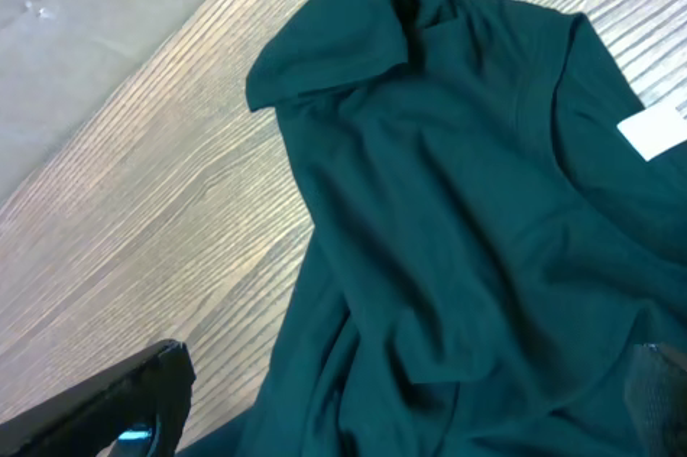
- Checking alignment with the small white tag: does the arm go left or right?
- Right.
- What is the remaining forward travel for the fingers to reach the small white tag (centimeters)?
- ~20.6 cm.
